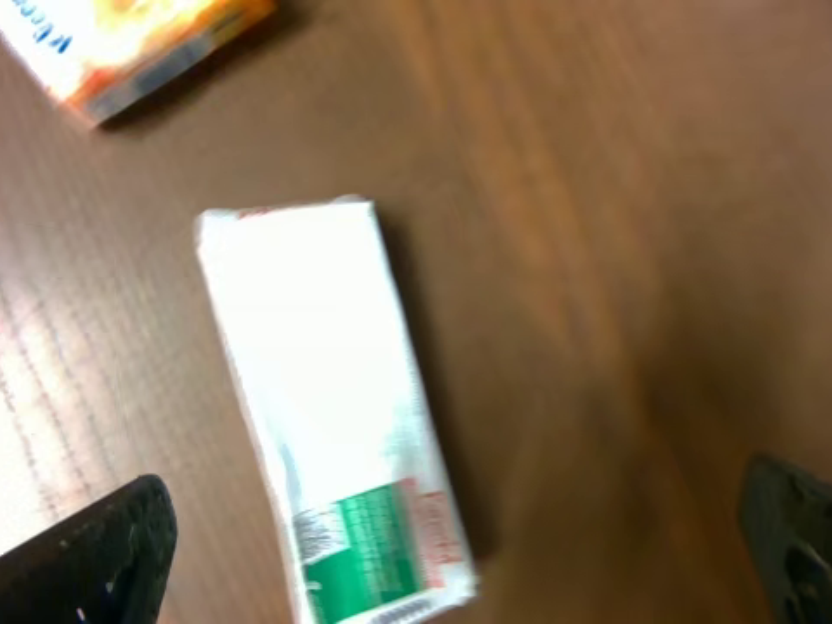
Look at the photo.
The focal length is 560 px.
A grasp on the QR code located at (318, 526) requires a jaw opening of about 1.3 centimetres.
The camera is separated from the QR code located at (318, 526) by 15.8 centimetres.
